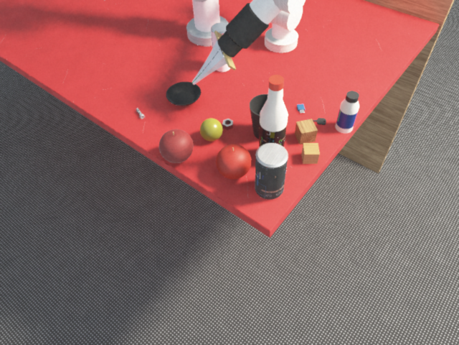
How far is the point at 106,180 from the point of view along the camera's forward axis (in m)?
1.91

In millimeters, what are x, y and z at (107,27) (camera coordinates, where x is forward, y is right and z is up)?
(1325, -415, 493)

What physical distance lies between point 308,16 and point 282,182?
2.492 feet

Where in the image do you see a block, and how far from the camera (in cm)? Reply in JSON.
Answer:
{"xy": [310, 153], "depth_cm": 90.1}

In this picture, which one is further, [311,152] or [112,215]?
[112,215]

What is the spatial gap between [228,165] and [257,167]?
0.252 ft

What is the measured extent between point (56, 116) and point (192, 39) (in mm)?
1306

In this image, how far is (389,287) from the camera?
153.3cm

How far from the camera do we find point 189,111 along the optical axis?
1.05 meters

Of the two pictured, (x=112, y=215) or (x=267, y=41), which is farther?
(x=112, y=215)

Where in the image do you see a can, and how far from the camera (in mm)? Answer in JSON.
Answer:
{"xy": [270, 170], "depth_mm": 782}

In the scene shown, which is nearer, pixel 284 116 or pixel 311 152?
pixel 284 116

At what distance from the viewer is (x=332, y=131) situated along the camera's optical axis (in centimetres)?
99.1

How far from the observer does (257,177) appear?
83.1 centimetres

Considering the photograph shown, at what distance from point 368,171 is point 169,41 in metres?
1.15

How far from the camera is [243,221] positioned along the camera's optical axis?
5.707 ft

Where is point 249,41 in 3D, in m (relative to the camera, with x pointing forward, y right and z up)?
(0.879, 0.046, 0.296)

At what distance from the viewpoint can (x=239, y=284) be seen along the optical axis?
1.56 metres

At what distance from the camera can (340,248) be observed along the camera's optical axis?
5.390 feet
